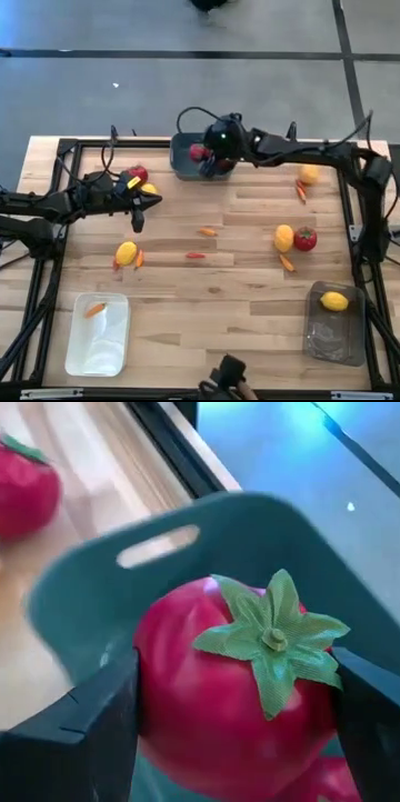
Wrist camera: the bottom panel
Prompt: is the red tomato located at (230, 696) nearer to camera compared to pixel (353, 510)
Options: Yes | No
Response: Yes

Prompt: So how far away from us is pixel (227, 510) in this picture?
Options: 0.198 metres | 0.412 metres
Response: 0.198 metres

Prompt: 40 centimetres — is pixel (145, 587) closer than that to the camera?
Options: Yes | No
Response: Yes

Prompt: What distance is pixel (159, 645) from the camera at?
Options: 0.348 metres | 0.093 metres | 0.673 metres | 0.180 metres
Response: 0.093 metres

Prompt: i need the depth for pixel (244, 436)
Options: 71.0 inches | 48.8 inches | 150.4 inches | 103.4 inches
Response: 71.0 inches

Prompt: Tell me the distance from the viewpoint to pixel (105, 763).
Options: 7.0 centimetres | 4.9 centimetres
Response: 7.0 centimetres

